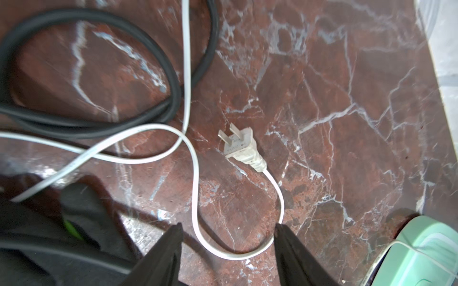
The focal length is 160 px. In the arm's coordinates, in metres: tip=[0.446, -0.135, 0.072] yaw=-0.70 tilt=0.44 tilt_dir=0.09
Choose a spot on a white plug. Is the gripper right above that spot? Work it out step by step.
White plug: pixel (240, 148)
Where the gripper would land: (208, 189)
Offset right in the picture ~ 0.025 m
Offset up in the picture ~ 0.039 m
Picture right, in the arm's axes = (cos(yaw), sin(yaw)) = (cos(-0.70), sin(-0.70)) = (0.765, -0.644)
Picture up, in the arm's axes = (-sin(yaw), cos(yaw)) = (0.644, 0.765)
Move = offset right * picture right + offset up * picture up = 0.025 * (0.765, -0.644) + 0.039 * (0.644, 0.765) = (0.044, 0.014) m
New position = tip + move = (0.446, -0.135) + (0.044, 0.014) = (0.490, -0.121) m
Distance to move = sqrt(0.044**2 + 0.014**2) = 0.046 m
Lined up (within 0.02 m)? 0.046 >= 0.02, so no
